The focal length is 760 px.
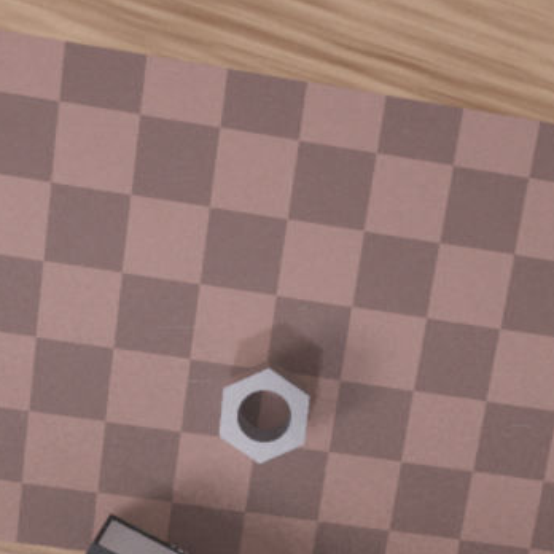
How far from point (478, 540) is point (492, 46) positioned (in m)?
0.235

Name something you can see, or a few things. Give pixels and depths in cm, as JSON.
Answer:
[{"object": "nut", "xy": [258, 436], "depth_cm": 34.8}]

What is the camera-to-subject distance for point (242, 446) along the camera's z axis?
0.341 metres

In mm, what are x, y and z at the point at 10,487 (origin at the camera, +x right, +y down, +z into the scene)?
(-127, 101, 368)

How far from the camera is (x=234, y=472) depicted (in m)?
0.363

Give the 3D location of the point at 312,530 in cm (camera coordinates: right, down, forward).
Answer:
(1.7, 12.5, 36.5)

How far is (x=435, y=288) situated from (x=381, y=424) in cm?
7.0

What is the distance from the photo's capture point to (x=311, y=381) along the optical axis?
358 millimetres

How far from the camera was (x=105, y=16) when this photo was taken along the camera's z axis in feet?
1.134

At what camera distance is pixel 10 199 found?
0.354m

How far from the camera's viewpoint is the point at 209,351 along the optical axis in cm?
35.8

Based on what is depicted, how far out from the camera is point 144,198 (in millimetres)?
352

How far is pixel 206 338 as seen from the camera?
357 millimetres
